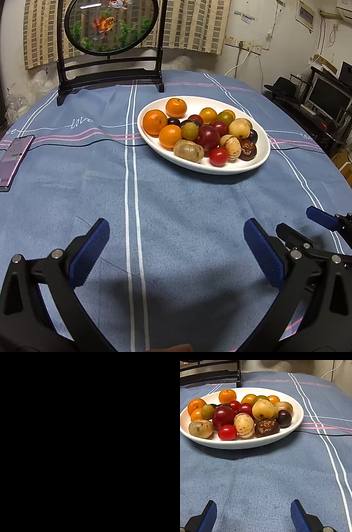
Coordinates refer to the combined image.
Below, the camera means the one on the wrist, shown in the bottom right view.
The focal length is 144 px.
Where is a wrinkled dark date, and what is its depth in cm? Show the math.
Pixel: (266, 427)
Edge pixels: (254, 430), (278, 424)
Size in pixels = √((278 - 254)² + (430 - 424)²) = 25 px
Physical size ≈ 4.0 cm
Depth = focal length · physical size / size in pixels = 144 · 4.0 / 25 = 23.0 cm
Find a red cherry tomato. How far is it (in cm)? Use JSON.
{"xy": [227, 432], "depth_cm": 21.8}
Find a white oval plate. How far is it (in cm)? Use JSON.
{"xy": [291, 428], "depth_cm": 20.9}
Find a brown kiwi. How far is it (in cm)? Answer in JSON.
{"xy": [200, 428], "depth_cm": 20.9}
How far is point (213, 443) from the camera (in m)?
0.19
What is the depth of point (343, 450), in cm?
21.4
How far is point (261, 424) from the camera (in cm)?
23.0
